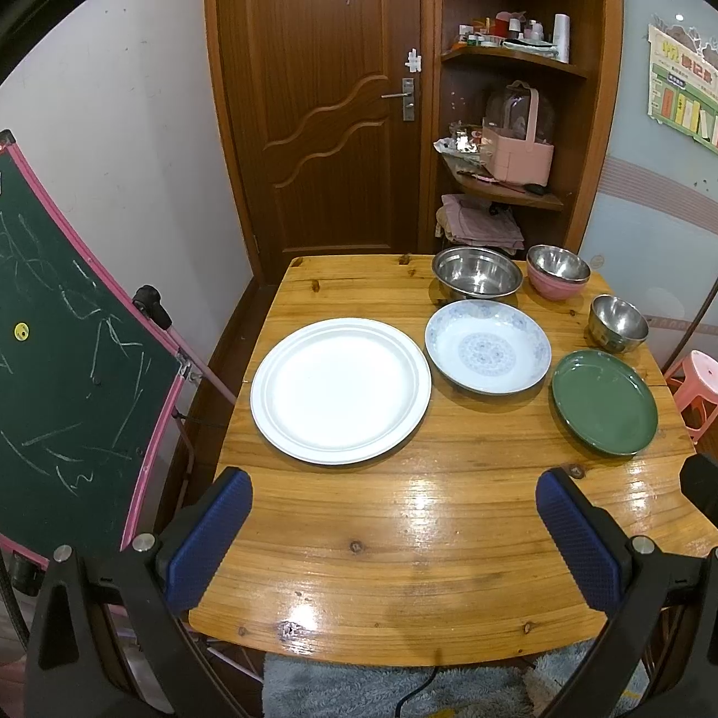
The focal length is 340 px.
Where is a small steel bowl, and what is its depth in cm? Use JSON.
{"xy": [612, 315], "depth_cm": 47.8}
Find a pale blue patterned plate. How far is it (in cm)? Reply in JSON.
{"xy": [489, 347], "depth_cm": 47.2}
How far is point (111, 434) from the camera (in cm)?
43.5
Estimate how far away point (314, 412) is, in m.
0.412
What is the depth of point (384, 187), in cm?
133.4
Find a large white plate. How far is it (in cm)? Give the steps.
Location: (342, 390)
Edges: (251, 391), (430, 391)
Size in the image = 430 − 251 = 179 px
Real size ≈ 22.9 cm
Distance from the camera = focal length × real size / size in the image = 340 × 22.9 / 179 = 43.5 cm
